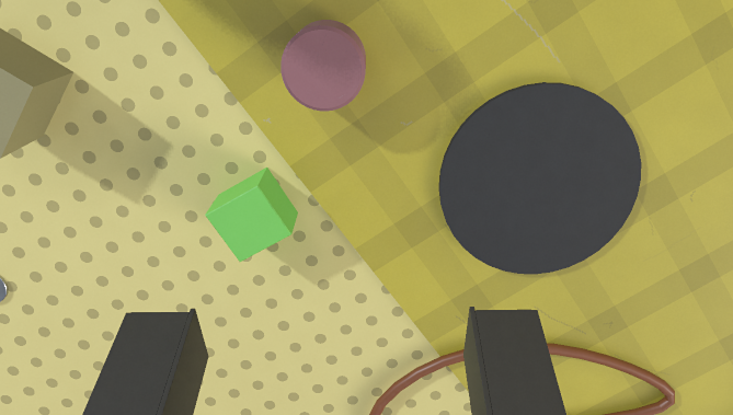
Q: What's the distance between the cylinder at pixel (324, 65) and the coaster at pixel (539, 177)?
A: That's roughly 112 mm.
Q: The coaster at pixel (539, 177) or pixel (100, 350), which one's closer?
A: The nearer one is the coaster at pixel (539, 177).
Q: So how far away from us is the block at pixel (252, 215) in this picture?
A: Close to 263 mm.
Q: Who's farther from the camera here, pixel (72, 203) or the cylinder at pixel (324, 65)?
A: Pixel (72, 203) is farther.
